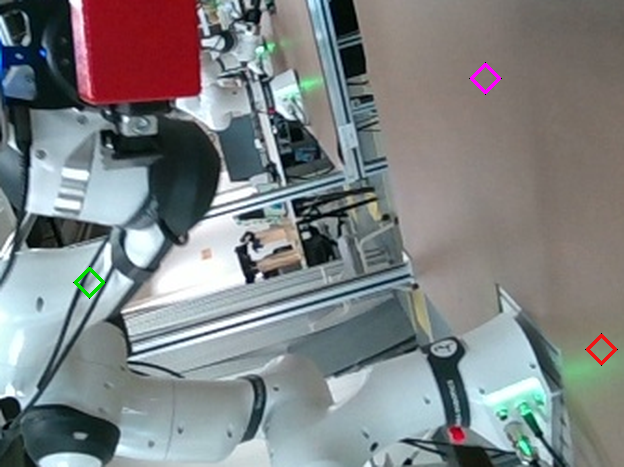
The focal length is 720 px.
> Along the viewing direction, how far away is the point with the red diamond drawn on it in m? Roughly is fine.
about 0.81 m
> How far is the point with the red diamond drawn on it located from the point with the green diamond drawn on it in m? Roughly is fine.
about 0.55 m
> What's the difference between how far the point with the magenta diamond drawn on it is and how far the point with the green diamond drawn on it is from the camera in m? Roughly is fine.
about 0.24 m
